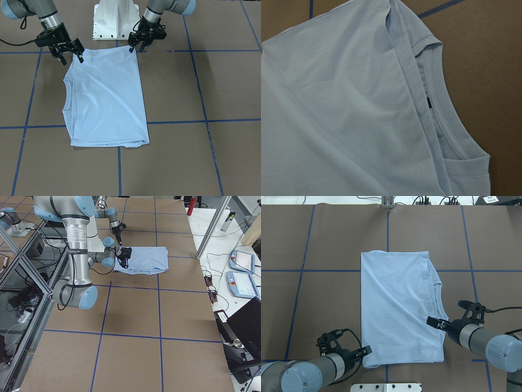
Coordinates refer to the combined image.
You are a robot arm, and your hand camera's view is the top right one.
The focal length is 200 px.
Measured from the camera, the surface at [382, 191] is 23.9 centimeters away.
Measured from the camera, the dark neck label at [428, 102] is 25.7 centimeters away.
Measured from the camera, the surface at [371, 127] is 27.6 centimeters away.
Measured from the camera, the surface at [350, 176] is 26.3 centimeters away.
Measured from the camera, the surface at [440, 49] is 27.7 centimeters away.
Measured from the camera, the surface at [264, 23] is 50.5 centimeters away.
